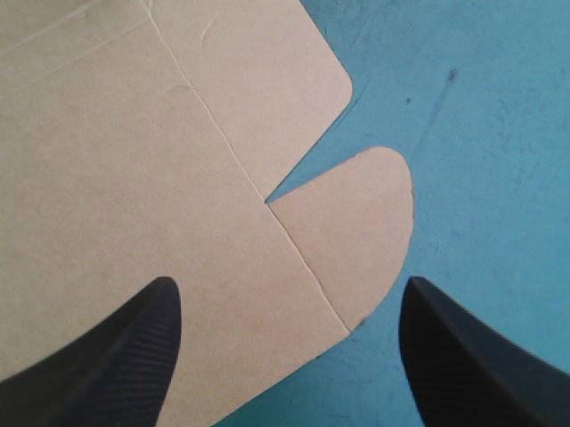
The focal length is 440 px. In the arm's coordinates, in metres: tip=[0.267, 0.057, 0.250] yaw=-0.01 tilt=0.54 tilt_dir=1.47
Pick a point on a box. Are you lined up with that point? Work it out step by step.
Box: at (134, 160)
Spot straight below the gripper: (269, 287)
Gap right in the picture ≈ -0.094 m
Gap up in the picture ≈ 0.083 m
Picture right, in the arm's axes = (cos(yaw), sin(yaw)) = (cos(-0.01), sin(-0.01)) = (1.000, -0.010)
Picture up, in the arm's axes = (-sin(yaw), cos(yaw)) = (0.010, 1.000)
Move = gap right · picture right + gap up · picture up = -0.094 · (1.000, -0.010) + 0.083 · (0.010, 1.000) = (-0.093, 0.084) m
Goal = tip + move = (0.267, 0.057) + (-0.093, 0.084) = (0.174, 0.141) m
Length of the move = √((-0.093)² + 0.084²) = 0.125 m
Lined up (within 0.02 m)? 0.125 ≥ 0.02, so no
